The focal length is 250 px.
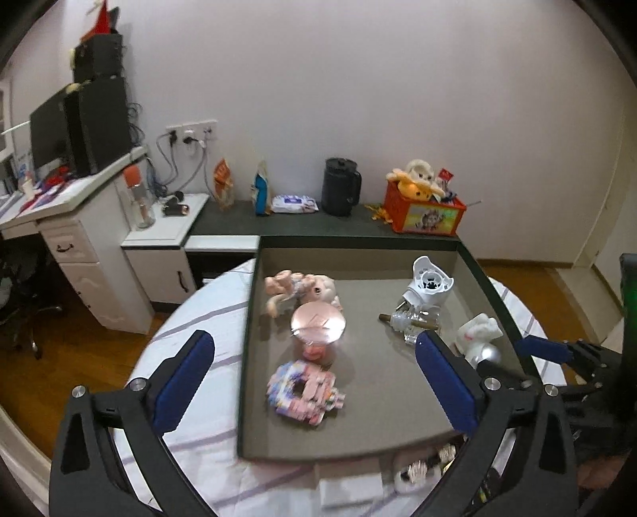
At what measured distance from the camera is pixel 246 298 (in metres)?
0.282

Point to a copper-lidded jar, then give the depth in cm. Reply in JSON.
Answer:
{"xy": [317, 328], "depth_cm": 19.7}

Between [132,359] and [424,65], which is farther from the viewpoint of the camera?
[132,359]

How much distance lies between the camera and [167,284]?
916 millimetres

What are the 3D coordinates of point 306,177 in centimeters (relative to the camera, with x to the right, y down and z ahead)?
(-2.6, -37.6, 105.2)

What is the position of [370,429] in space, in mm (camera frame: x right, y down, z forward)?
(50, 147, 173)

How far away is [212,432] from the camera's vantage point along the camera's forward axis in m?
0.161

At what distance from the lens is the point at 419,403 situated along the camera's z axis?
0.622ft

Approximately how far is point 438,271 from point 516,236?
5.670 feet

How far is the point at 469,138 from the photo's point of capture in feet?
3.010

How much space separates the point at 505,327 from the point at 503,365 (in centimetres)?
4.5

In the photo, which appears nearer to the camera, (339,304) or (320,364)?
(320,364)

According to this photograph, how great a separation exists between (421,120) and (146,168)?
50.34 inches

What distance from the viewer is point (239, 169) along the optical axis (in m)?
1.005

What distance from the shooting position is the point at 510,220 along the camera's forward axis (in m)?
1.240

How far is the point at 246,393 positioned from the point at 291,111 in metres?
0.995

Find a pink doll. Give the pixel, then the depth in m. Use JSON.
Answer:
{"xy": [303, 290], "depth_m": 0.235}

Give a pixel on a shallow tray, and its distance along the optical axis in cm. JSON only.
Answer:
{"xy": [378, 371], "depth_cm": 21.8}

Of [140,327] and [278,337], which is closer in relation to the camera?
[278,337]

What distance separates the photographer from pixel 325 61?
0.719 metres
